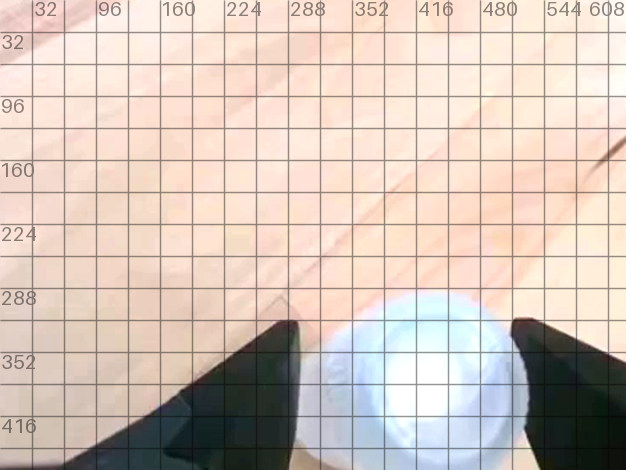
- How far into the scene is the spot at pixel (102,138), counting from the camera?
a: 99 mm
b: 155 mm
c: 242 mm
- b
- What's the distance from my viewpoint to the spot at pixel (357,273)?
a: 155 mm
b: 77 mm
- a
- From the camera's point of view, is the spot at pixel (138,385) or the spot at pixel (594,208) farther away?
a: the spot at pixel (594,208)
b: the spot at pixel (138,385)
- a
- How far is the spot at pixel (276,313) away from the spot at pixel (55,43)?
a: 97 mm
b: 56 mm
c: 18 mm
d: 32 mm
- a
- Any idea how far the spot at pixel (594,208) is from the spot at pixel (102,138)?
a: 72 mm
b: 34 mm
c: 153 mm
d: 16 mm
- c
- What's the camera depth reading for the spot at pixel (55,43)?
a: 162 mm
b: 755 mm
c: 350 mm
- a
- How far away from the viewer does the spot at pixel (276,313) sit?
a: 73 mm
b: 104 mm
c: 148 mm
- c
